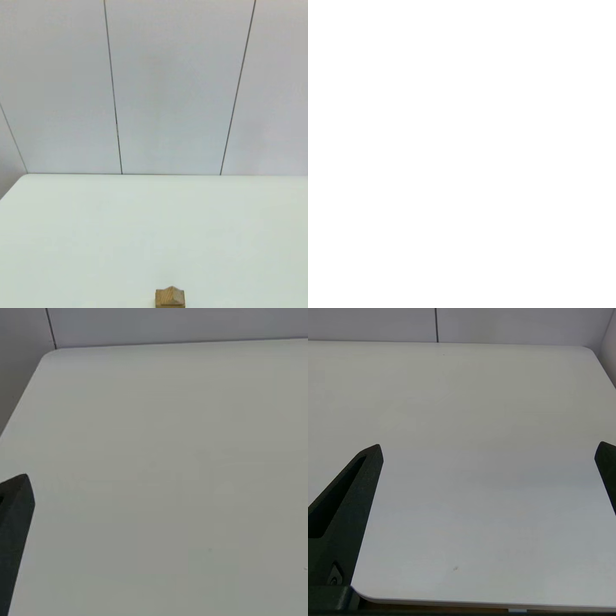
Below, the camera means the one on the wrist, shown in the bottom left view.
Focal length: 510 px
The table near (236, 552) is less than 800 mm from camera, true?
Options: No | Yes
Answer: Yes
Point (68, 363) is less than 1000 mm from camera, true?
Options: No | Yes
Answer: Yes
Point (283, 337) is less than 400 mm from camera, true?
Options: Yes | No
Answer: No
